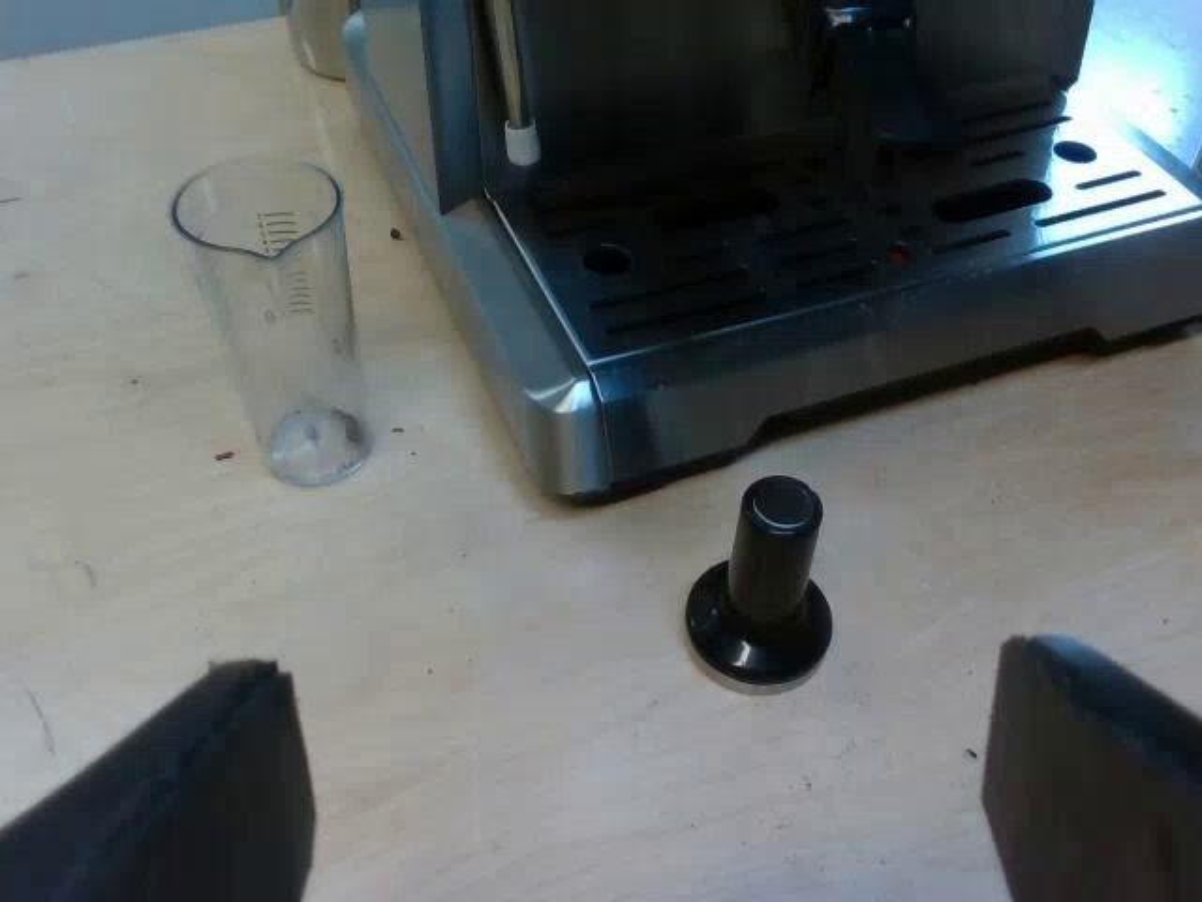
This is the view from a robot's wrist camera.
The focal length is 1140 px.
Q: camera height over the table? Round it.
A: The camera is 32 cm above the table.
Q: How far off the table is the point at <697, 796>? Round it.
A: Relative to the table, the height of the point at <697, 796> is 0 cm.
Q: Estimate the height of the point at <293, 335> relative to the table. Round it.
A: Relative to the table, the height of the point at <293, 335> is 8 cm.
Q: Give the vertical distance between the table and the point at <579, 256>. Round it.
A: Measured up from the table, the point at <579, 256> is at 6 cm.
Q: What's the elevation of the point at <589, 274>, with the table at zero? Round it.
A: Relative to the table, the height of the point at <589, 274> is 6 cm.
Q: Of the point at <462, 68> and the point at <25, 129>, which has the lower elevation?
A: The one that's lower is the point at <25, 129>.
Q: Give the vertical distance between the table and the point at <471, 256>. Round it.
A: Measured up from the table, the point at <471, 256> is at 5 cm.
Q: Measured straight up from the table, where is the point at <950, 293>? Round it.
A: Relative to the table, the height of the point at <950, 293> is 5 cm.
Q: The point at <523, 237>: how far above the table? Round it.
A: The point at <523, 237> is 6 cm above the table.
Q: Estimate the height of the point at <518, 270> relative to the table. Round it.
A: Relative to the table, the height of the point at <518, 270> is 5 cm.
